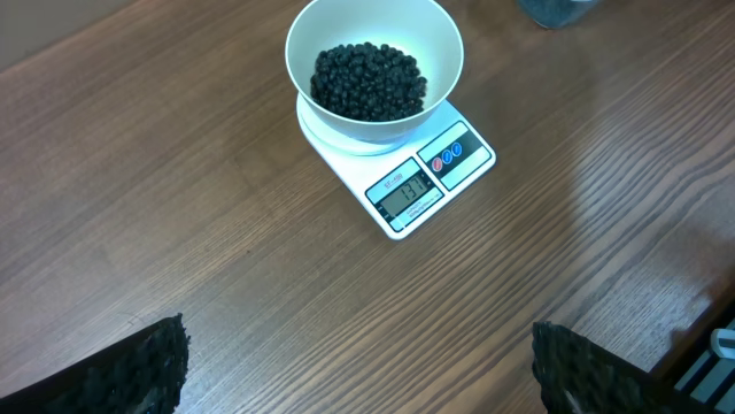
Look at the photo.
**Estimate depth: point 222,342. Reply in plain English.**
Point 222,342 has a depth from the camera of 14.2in.

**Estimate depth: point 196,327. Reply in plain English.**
Point 196,327 has a depth from the camera of 14.3in.

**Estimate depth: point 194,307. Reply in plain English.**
Point 194,307 has a depth from the camera of 14.6in.

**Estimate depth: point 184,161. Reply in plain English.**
Point 184,161 has a depth from the camera of 16.6in.

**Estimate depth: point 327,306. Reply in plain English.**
Point 327,306 has a depth from the camera of 14.7in.

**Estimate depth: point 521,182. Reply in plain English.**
Point 521,182 has a depth from the camera of 16.4in.

